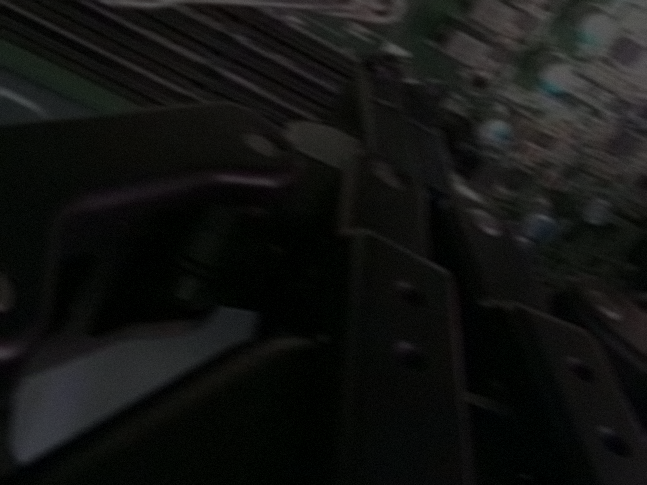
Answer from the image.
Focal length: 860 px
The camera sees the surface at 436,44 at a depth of 20.9 cm.
